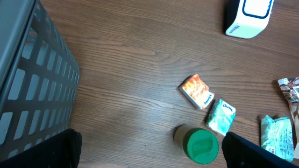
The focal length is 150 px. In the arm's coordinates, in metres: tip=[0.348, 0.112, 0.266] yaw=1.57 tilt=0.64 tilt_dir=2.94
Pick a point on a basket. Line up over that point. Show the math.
Basket: pixel (28, 84)
Spot straight below the gripper: (132, 117)
Gap right in the picture ≈ -0.105 m
Gap up in the picture ≈ 0.039 m
Picture right, in the arm's axes = (cos(yaw), sin(yaw)) = (cos(1.57), sin(1.57)) = (0.001, 1.000)
Picture up, in the arm's axes = (-sin(yaw), cos(yaw)) = (-1.000, 0.001)
Move = gap right × picture right + gap up × picture up = -0.105 × (0.001, 1.000) + 0.039 × (-1.000, 0.001) = (-0.039, -0.105) m
New position = tip + move = (0.348, 0.112) + (-0.039, -0.105) = (0.309, 0.007) m
Length of the move = √((-0.039)² + (-0.105)²) = 0.112 m
Already lined up (within 0.02 m)? 0.112 ≥ 0.02, so no
